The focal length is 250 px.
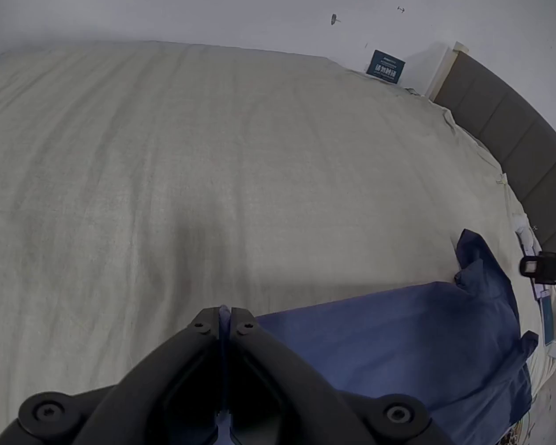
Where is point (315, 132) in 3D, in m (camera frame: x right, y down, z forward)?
(0.075, -0.166, 0.447)

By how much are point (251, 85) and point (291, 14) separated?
0.478 meters

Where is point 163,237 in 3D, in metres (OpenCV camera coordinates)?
(-0.119, 0.018, 0.243)

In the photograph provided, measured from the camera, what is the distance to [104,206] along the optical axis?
236 mm

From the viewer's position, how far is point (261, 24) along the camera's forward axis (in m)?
0.704

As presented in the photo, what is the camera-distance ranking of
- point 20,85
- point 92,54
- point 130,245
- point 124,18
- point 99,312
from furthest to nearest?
1. point 124,18
2. point 92,54
3. point 20,85
4. point 130,245
5. point 99,312

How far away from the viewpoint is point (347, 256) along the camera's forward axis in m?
0.306

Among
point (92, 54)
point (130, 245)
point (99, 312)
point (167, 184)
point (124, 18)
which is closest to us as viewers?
point (99, 312)

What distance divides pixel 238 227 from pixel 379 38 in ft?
3.360

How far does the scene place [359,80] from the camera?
2.541 ft

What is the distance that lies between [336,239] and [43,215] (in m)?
0.361

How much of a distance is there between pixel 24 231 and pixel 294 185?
35.3 centimetres

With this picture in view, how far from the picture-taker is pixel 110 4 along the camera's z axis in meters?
0.494

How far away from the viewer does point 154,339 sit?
0.615 feet

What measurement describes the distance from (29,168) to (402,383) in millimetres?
532

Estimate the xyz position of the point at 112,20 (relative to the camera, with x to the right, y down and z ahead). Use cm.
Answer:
(-54.9, -72.1, 54.4)

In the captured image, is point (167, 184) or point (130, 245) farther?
point (167, 184)

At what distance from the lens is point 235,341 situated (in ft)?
0.275

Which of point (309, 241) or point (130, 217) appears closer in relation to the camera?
point (130, 217)

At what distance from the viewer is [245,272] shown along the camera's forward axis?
0.831 feet

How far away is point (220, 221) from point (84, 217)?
15.8cm

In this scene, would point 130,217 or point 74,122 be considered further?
point 74,122

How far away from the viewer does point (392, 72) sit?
927mm
